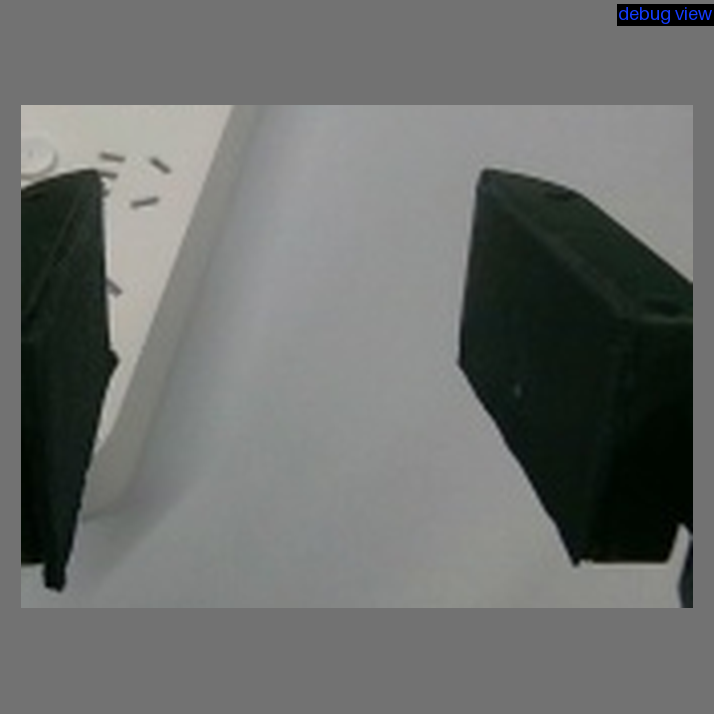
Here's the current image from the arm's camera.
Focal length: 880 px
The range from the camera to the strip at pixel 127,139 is 24 cm.
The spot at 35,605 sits 21 cm from the camera.
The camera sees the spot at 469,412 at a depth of 25 cm.
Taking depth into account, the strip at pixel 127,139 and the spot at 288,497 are 11 cm apart.
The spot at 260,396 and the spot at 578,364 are 16 cm apart.
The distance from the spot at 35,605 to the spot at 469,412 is 12 cm.
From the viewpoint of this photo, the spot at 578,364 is 9 cm away.
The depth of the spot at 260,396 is 24 cm.
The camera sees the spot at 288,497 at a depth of 23 cm.
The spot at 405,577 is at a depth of 22 cm.
